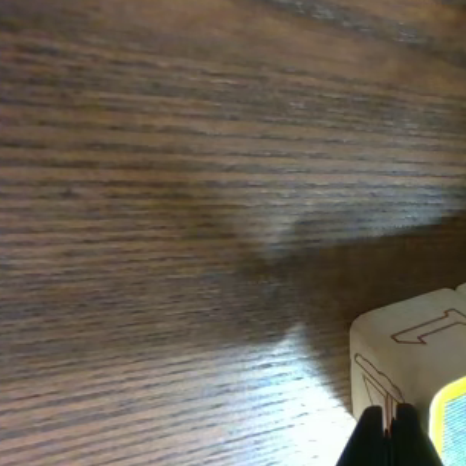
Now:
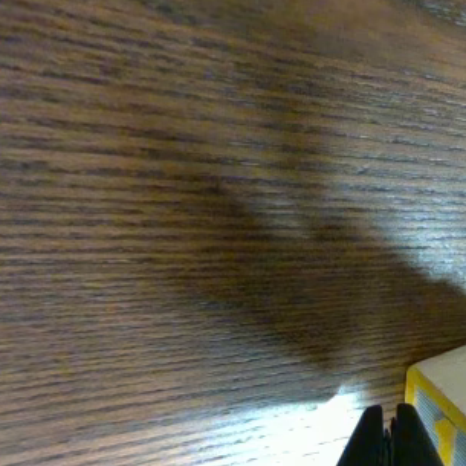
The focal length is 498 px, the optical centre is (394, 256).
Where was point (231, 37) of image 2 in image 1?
[59, 42]
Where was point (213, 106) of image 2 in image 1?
[49, 111]
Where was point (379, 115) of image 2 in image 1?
[239, 111]
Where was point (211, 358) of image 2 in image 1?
[87, 363]
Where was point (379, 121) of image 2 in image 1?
[240, 117]
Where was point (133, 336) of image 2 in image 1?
out of view
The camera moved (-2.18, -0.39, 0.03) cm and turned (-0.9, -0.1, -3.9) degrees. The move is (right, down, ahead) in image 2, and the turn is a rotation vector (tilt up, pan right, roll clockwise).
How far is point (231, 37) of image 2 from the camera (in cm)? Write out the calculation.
Same point in image 1: (59, 42)
Lens distortion: too large to triangulate
Depth by eye ~ 6.7 cm
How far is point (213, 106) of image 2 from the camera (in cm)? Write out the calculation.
Same point in image 1: (49, 111)
Lens distortion: too large to triangulate
Depth by eye ~ 6.9 cm
